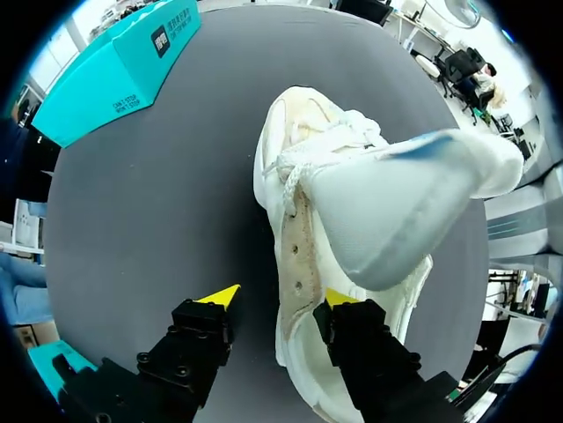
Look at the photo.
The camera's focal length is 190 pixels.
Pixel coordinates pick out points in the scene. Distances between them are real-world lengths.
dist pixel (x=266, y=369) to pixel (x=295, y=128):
229mm
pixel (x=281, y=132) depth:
121mm
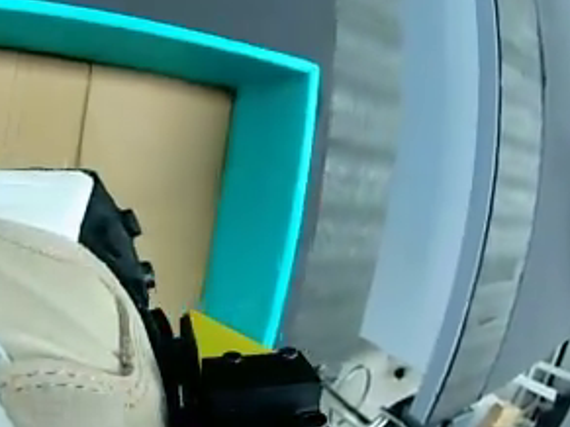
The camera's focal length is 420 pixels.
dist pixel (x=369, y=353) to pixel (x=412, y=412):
945mm
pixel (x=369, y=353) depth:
1740mm
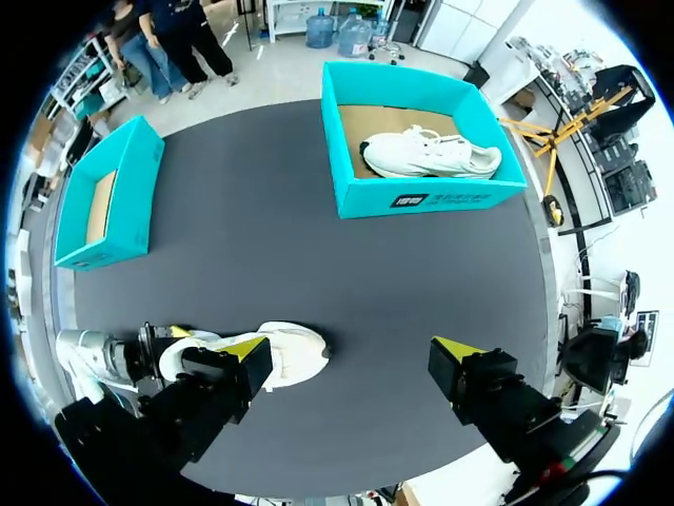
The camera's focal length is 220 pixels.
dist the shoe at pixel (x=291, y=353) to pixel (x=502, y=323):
470mm
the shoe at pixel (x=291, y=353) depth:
289mm
